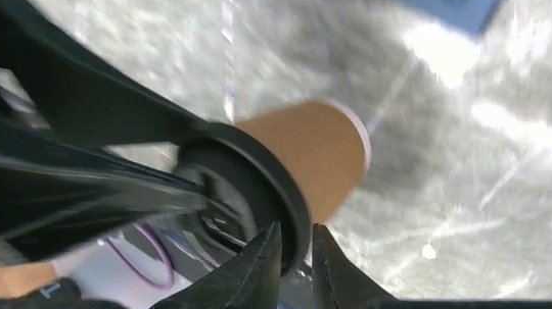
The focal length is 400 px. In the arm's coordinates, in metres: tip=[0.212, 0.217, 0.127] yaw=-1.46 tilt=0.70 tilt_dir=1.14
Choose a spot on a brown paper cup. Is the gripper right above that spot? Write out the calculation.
Brown paper cup: pixel (318, 138)
Where the gripper would land: (419, 134)
Offset right in the picture ≈ -0.036 m
Offset up in the picture ≈ 0.006 m
Picture right, in the arm's axes = (cos(yaw), sin(yaw)) = (cos(-1.46), sin(-1.46)) = (0.111, -0.994)
Picture up, in the arm's axes = (-sin(yaw), cos(yaw)) = (0.994, 0.111)
Move = offset right × picture right + offset up × picture up = -0.036 × (0.111, -0.994) + 0.006 × (0.994, 0.111) = (0.002, 0.036) m
Target = tip + move = (0.212, 0.217) + (0.002, 0.036) = (0.214, 0.253) m
Length of the move = √(0.002² + 0.036²) = 0.036 m
Lined up (within 0.02 m)? 0.036 ≥ 0.02, so no
